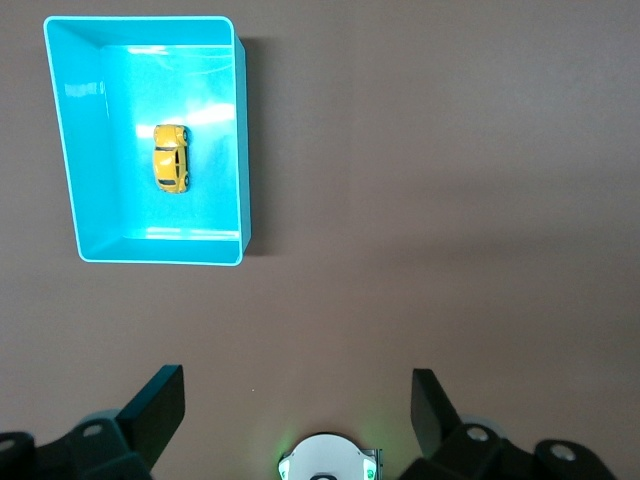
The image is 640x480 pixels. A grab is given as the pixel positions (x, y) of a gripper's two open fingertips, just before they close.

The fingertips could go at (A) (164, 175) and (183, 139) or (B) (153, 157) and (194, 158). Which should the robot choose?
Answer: B

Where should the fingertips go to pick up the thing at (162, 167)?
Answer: [[151, 173], [196, 147]]

